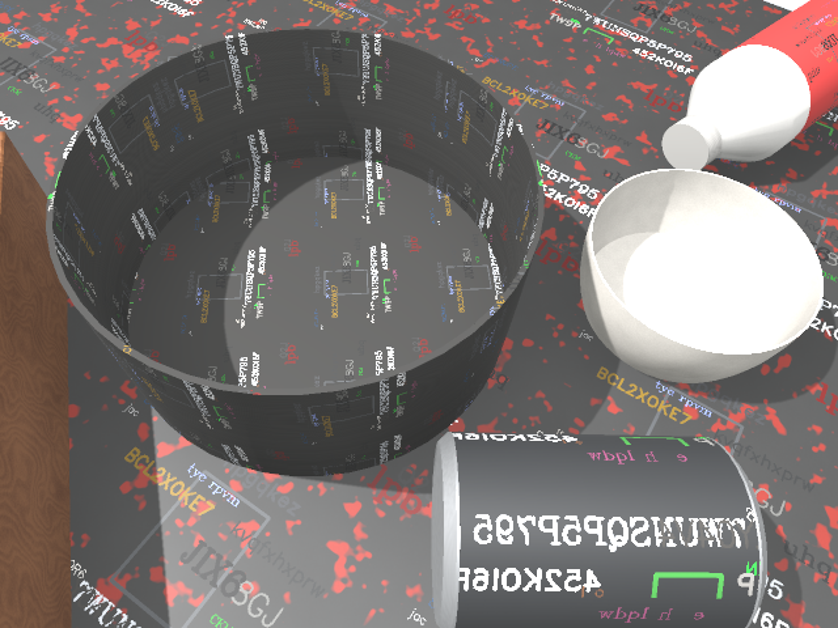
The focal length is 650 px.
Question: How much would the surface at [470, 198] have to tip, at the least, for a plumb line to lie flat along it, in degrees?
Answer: 1 deg

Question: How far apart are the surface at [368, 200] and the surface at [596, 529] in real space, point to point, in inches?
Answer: 9.1 inches

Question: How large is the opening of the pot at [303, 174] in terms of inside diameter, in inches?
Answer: 7.8 inches

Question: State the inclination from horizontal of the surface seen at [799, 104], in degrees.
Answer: 53 deg

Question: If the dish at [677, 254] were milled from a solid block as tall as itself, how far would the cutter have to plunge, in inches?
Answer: 1.7 inches

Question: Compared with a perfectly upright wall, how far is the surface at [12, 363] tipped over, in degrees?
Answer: 0 deg

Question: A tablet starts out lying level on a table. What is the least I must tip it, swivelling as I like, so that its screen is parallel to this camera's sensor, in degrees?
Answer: 32 deg

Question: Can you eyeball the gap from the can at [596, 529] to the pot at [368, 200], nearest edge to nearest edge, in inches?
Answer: 0.5 inches

